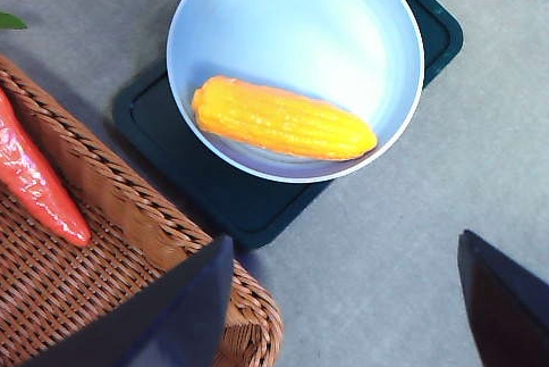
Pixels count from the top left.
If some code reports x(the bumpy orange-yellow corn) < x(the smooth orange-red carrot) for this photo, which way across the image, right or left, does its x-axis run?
left
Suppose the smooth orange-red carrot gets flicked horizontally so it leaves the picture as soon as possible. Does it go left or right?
left
